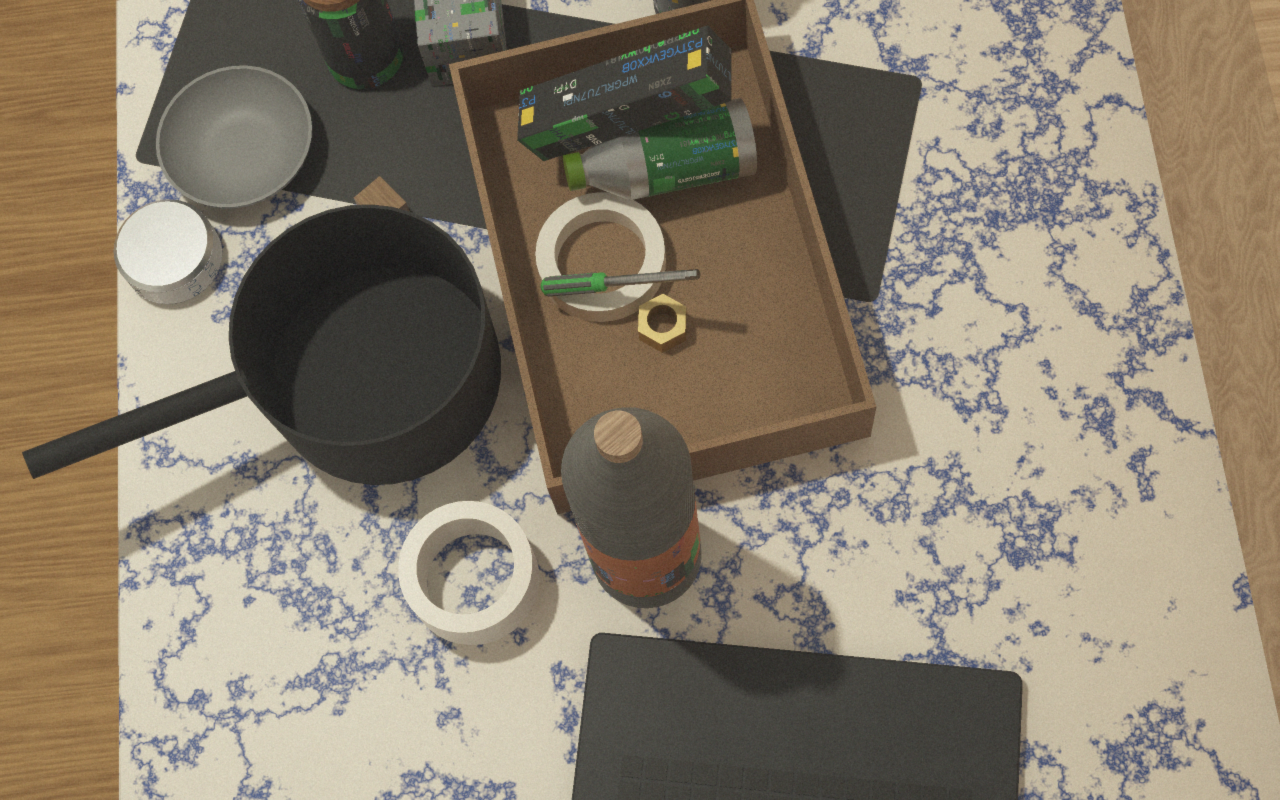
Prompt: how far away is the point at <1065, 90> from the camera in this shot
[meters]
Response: Somewhere near 1.54 m.

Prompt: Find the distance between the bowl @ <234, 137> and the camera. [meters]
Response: The bowl @ <234, 137> sits about 1.57 m away.

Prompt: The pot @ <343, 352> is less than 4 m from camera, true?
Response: Yes

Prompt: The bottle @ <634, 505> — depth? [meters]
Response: Estimated at 1.17 m.

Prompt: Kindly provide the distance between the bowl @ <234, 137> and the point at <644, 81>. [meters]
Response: Just about 0.39 m.

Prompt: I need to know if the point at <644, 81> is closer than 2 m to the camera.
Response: Yes

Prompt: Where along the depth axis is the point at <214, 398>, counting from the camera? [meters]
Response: It's 1.37 m away.

